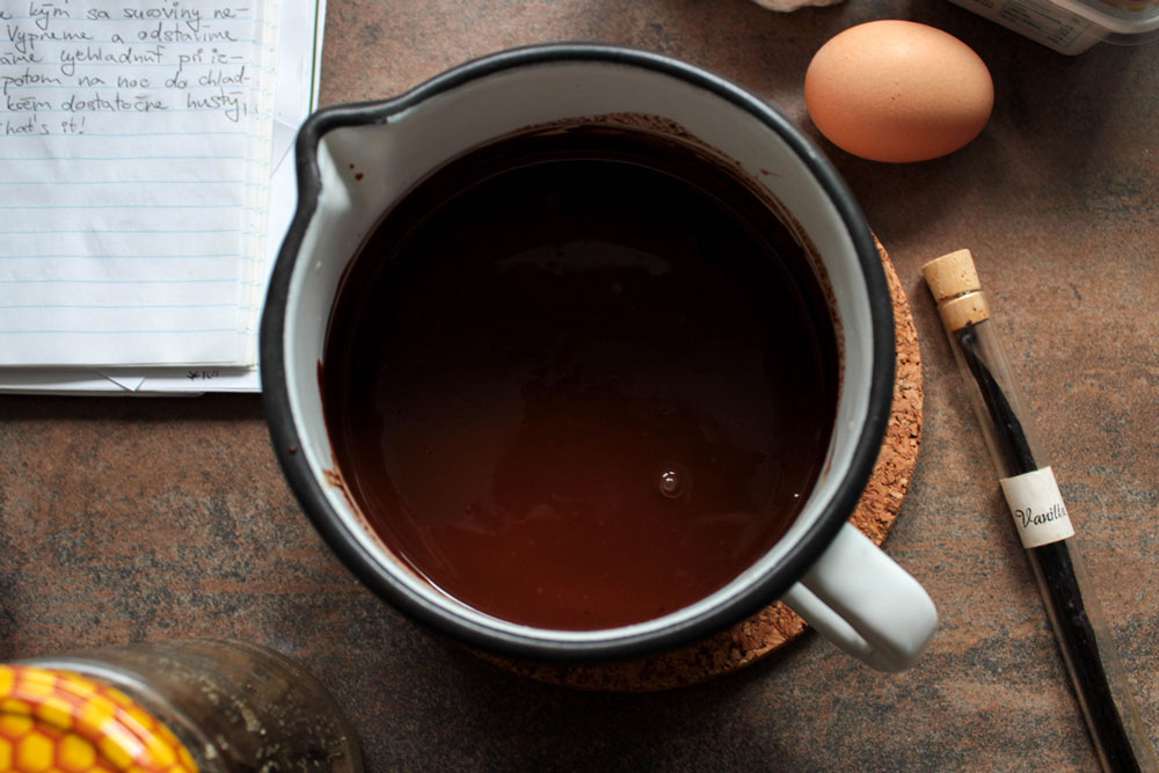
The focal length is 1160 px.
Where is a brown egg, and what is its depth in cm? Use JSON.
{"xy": [897, 92], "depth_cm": 37.4}
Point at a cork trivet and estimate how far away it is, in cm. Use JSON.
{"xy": [774, 614], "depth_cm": 37.3}
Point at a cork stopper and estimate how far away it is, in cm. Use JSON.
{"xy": [956, 290], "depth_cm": 39.1}
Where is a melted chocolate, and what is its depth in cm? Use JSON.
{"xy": [580, 378], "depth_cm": 34.1}
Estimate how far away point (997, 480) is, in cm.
39.6
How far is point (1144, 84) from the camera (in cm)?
41.3
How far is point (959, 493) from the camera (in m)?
0.395
